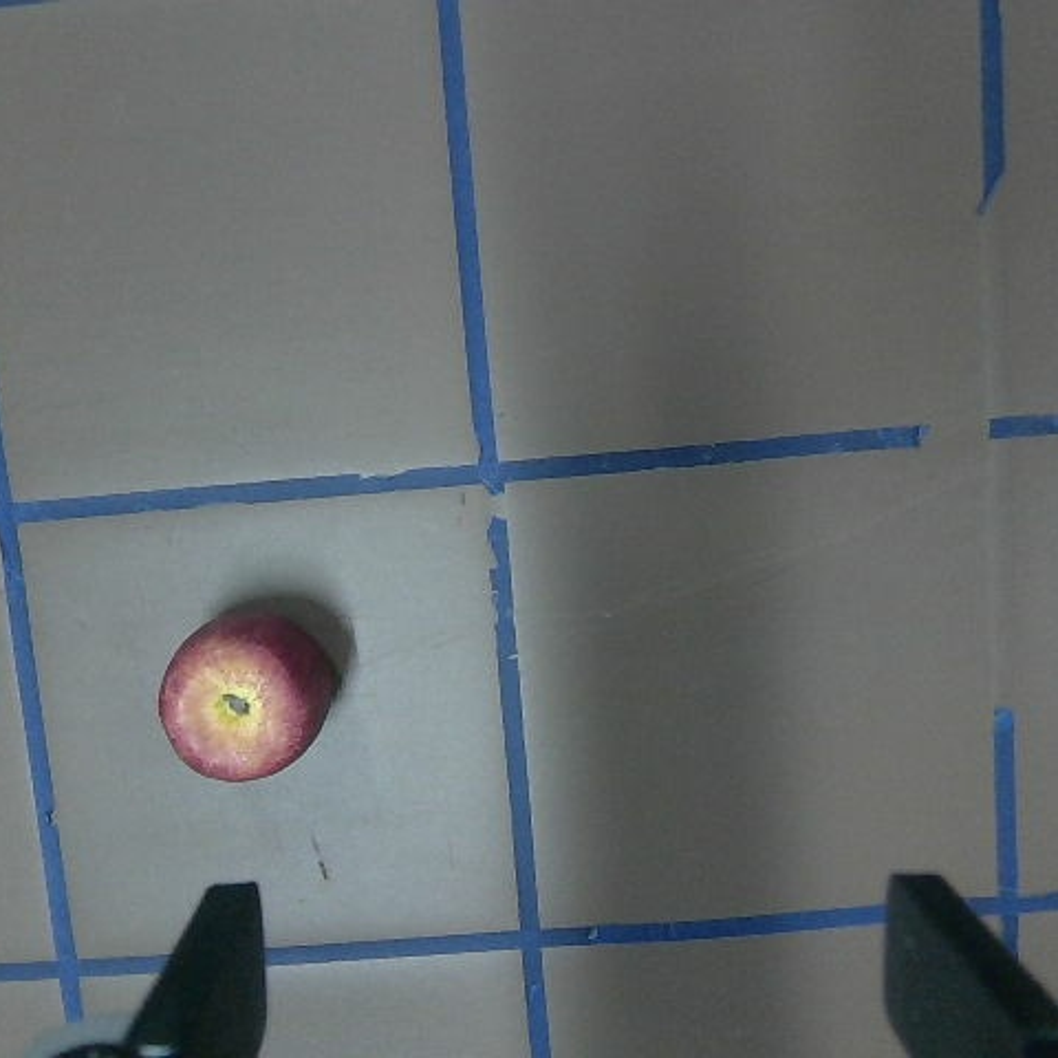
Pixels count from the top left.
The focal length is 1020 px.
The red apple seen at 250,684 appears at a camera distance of 446 millimetres.
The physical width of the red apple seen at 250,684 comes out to 78 millimetres.
